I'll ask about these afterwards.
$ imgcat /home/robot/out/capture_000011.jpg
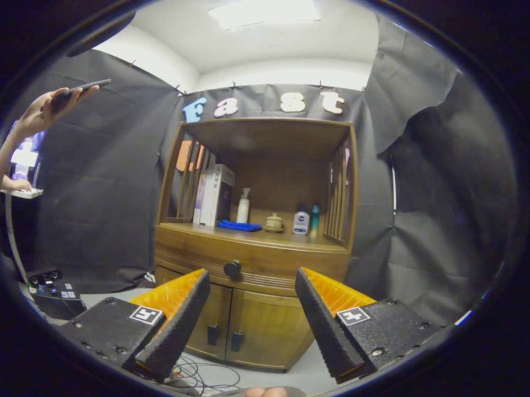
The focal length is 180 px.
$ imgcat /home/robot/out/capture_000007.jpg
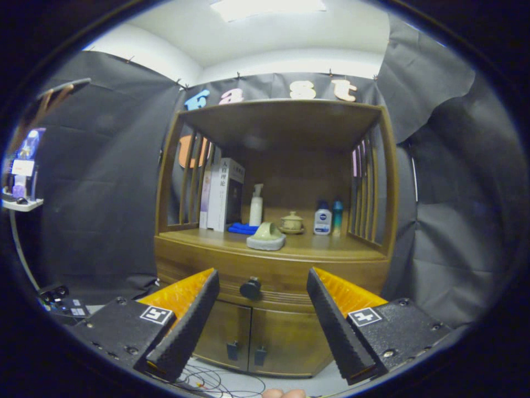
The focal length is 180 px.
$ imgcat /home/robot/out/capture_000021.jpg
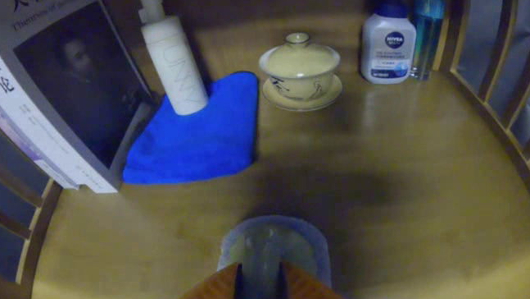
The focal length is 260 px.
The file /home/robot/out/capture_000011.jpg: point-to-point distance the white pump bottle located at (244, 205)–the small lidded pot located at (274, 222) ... 15.4 centimetres.
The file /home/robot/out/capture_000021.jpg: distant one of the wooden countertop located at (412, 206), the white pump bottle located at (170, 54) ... The white pump bottle.
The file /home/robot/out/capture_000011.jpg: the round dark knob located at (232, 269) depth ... 37.5 centimetres.
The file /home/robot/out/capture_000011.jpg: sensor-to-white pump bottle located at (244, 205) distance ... 75.0 centimetres.
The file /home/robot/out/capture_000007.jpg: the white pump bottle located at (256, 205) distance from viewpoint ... 65.4 centimetres.
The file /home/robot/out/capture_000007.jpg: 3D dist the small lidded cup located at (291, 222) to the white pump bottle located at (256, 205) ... 15.0 centimetres.
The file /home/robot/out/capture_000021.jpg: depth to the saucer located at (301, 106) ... 27.2 centimetres.
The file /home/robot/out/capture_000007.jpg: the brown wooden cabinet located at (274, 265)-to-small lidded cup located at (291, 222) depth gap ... 27.5 centimetres.
